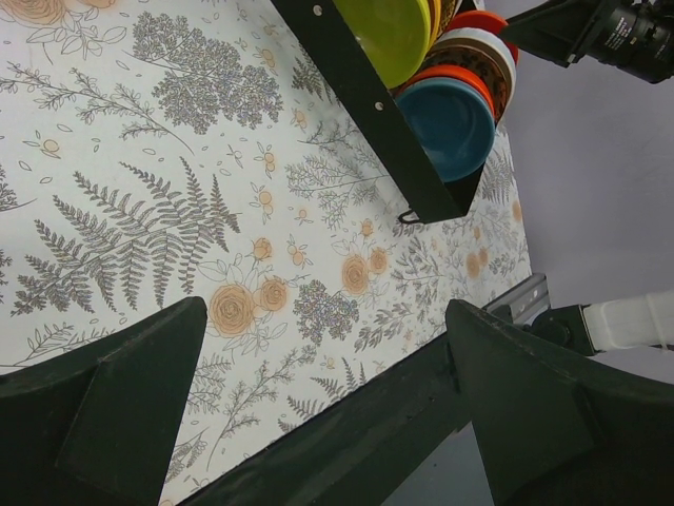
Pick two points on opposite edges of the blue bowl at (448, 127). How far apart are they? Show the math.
Physical size ~ 10.9 cm
Edge pixels: (426, 79), (479, 167)
Size in pixels = sqrt((479 - 426)**2 + (167 - 79)**2) = 103 px
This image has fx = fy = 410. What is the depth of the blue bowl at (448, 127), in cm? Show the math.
Distance = focal length * physical size / size in pixels = 410 * 10.9 / 103 = 43.4 cm
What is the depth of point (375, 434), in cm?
42.0
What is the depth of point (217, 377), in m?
0.304
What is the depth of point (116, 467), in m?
0.089
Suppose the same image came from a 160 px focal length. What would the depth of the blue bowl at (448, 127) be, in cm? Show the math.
Distance = focal length * physical size / size in pixels = 160 * 10.9 / 103 = 16.9 cm
